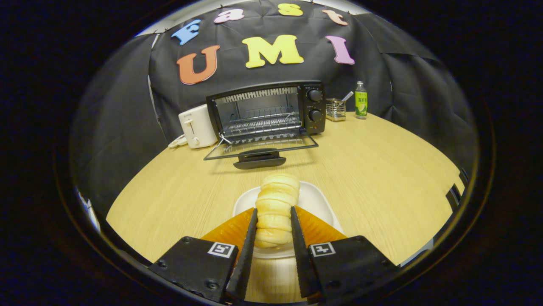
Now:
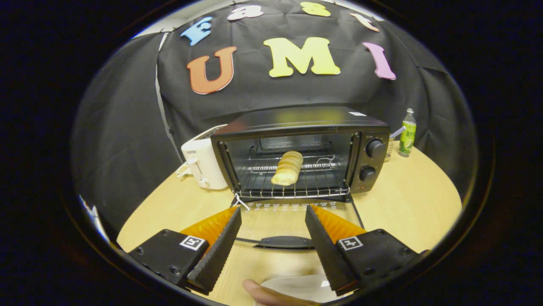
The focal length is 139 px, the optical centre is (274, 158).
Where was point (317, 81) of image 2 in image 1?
[284, 69]
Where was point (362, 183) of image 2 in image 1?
[313, 122]
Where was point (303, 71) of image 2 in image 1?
[273, 62]
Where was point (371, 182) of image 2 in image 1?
[320, 121]
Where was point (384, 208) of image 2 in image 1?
[339, 143]
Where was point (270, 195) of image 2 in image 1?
[245, 132]
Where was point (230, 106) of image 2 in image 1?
[213, 92]
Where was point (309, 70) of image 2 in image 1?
[278, 61]
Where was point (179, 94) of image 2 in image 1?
[169, 86]
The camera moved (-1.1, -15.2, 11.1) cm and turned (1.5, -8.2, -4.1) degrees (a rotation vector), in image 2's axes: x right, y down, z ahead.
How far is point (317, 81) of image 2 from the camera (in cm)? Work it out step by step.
Match in image 1: (284, 69)
Lens distortion: too large to triangulate
Estimated depth ~ 50.5 cm
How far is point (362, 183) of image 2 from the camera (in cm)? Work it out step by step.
Match in image 1: (313, 122)
Lens distortion: too large to triangulate
Estimated depth ~ 23.9 cm
